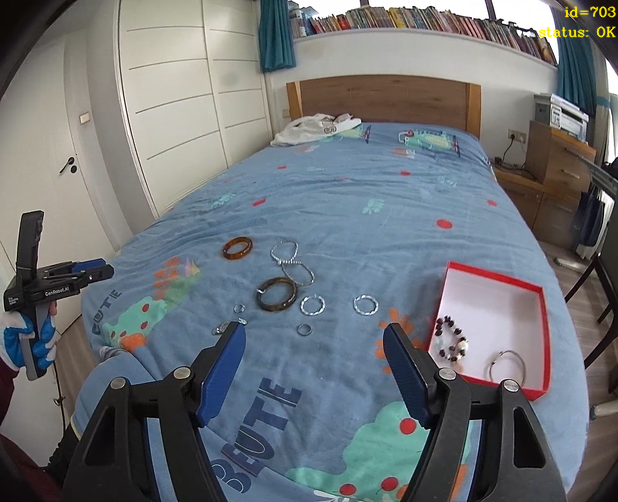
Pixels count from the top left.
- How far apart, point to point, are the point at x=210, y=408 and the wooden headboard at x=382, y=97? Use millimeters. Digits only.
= 1956
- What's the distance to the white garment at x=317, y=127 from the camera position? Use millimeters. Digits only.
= 1401
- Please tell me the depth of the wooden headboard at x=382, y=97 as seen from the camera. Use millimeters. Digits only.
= 1417
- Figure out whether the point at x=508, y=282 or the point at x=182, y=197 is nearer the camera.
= point at x=508, y=282
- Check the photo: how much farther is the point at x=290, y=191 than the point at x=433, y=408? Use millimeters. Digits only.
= 700
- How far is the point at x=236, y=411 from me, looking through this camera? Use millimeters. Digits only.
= 268
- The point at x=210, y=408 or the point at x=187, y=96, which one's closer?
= point at x=210, y=408
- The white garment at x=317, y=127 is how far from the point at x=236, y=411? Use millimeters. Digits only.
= 1587
